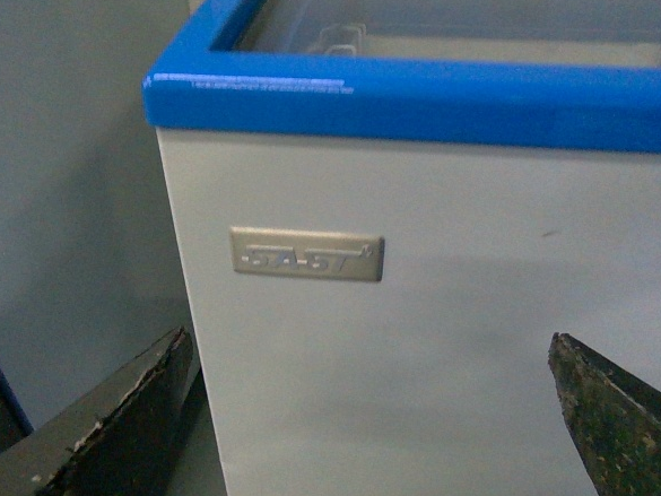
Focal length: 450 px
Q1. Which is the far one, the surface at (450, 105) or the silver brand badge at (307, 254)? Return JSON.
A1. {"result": "silver brand badge at (307, 254)"}

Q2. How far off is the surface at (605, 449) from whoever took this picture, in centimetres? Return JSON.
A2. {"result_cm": 8.2}

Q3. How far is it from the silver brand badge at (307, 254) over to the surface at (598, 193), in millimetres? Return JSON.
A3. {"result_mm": 138}

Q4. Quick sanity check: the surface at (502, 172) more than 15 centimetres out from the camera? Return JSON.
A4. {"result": true}

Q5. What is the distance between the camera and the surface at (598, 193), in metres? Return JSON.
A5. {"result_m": 0.202}

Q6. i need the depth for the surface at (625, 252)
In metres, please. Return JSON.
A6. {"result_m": 0.213}

